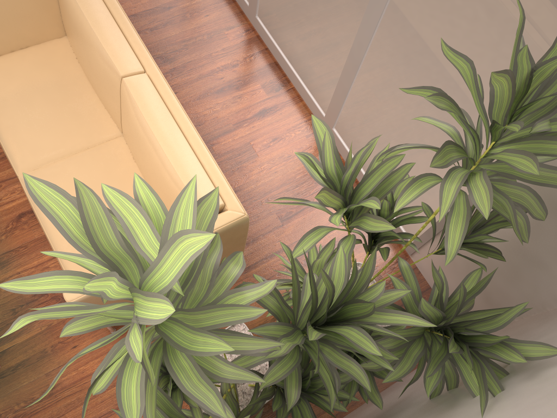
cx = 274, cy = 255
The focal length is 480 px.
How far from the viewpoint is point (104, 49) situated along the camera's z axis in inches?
91.6

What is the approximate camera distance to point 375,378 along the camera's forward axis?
9.30ft

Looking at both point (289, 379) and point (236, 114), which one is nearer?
point (289, 379)

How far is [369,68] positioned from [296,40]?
2.41 feet

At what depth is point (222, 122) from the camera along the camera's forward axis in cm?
325

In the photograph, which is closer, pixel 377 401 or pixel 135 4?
pixel 377 401

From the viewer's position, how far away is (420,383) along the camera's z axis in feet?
7.73

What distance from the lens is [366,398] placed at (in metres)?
2.11

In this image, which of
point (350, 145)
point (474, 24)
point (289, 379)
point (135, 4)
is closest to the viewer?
point (289, 379)

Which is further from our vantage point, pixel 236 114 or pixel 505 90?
pixel 236 114

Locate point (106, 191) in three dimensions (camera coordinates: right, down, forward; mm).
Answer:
(-386, -146, 1099)

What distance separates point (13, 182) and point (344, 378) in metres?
2.30

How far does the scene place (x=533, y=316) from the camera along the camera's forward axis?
2.33m

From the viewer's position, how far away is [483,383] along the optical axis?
1.44 metres

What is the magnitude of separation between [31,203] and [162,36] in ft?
5.38

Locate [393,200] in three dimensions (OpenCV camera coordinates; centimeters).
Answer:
(48, -23, 197)

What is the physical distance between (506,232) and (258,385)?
135cm

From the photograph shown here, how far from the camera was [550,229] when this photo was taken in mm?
2016

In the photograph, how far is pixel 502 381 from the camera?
158 centimetres

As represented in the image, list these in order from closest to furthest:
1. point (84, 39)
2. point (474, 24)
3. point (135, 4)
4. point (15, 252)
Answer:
1. point (474, 24)
2. point (84, 39)
3. point (15, 252)
4. point (135, 4)

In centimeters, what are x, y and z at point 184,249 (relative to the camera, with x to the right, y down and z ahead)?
(-16, -1, 83)

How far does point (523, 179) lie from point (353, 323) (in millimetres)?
677

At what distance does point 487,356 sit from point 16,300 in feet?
7.98
